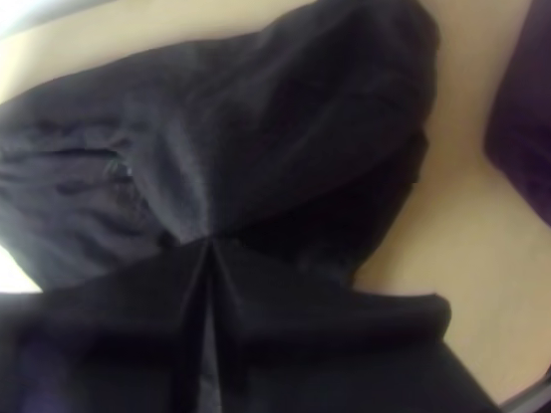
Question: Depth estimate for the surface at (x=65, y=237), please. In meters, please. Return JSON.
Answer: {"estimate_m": 0.339}

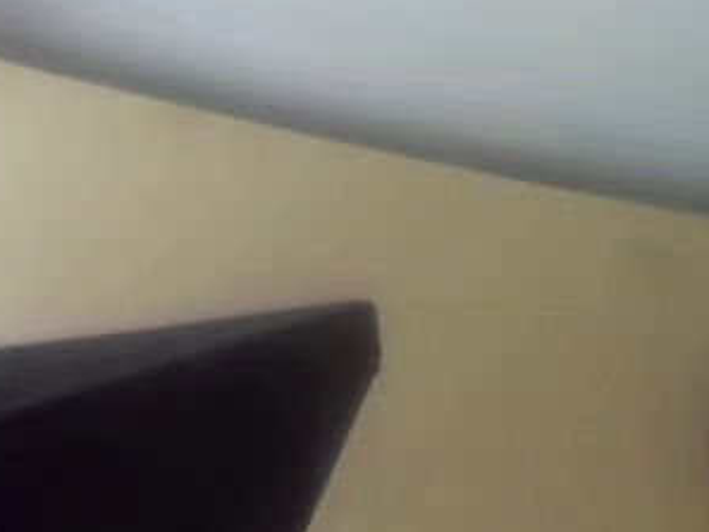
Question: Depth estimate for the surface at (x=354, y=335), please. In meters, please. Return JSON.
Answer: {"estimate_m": 0.110}

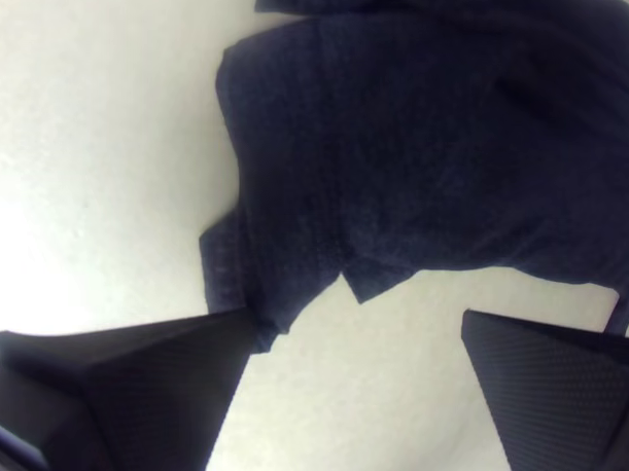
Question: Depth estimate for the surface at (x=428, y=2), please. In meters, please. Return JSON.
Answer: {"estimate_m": 0.113}

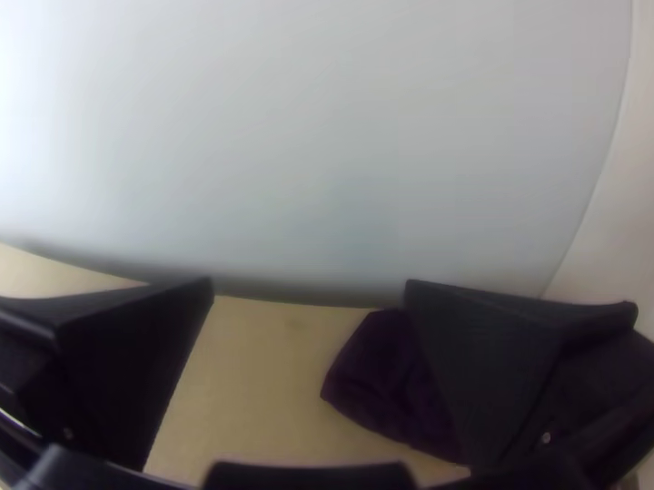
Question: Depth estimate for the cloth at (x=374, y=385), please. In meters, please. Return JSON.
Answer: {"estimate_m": 0.339}

